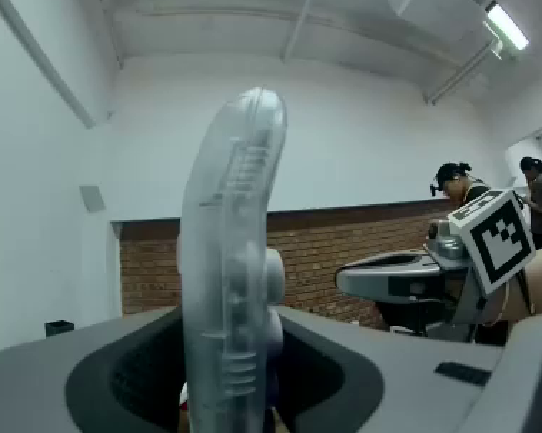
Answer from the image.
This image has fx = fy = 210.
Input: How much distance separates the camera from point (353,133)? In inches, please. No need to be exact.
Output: Somewhere near 92 in.
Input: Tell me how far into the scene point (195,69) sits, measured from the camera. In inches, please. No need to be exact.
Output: Point (195,69) sits about 76 in away.
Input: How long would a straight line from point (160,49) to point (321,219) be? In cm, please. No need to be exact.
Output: Around 252 cm, point to point.
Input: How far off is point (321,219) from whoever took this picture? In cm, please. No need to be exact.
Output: Roughly 219 cm from the viewpoint.
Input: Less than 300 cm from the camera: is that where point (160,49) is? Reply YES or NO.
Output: YES
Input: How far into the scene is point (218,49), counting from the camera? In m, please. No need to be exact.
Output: It's roughly 2.00 m from the lens.
